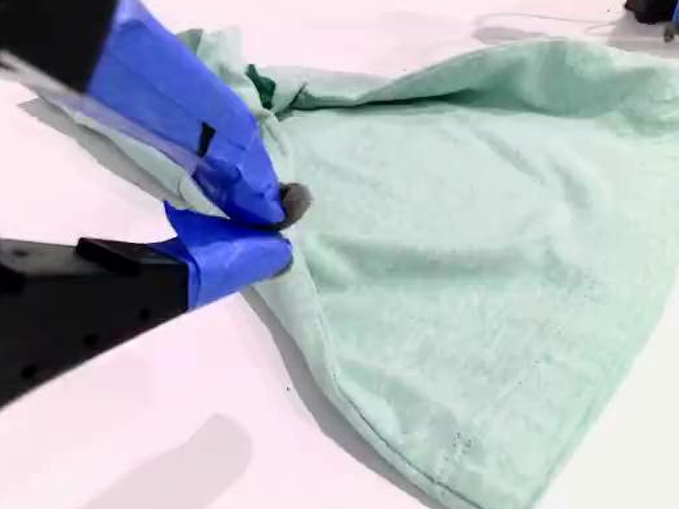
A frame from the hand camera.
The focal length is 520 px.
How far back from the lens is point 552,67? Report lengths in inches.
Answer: Around 7.4 inches.
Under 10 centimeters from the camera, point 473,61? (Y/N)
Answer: N
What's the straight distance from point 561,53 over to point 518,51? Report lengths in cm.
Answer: Approximately 1.5 centimeters.
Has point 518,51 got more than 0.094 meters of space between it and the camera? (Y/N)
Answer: Y
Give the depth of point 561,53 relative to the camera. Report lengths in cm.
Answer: Roughly 18.6 centimeters from the viewpoint.
